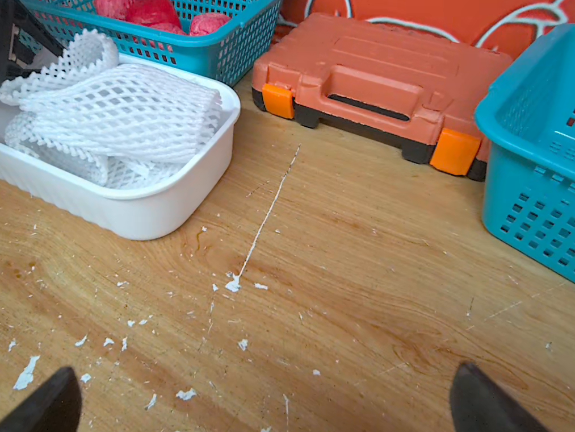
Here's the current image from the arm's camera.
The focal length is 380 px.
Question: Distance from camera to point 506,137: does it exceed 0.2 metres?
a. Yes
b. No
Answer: a.

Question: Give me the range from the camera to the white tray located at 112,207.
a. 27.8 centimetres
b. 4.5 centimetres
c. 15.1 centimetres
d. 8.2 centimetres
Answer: a.

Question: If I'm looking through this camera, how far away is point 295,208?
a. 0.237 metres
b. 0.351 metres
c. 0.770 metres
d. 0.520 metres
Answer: b.

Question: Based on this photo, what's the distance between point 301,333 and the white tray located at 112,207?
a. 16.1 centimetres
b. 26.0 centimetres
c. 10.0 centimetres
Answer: a.

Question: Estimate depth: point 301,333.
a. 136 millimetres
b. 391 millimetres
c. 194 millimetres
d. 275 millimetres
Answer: d.

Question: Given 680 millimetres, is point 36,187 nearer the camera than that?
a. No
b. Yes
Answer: b.

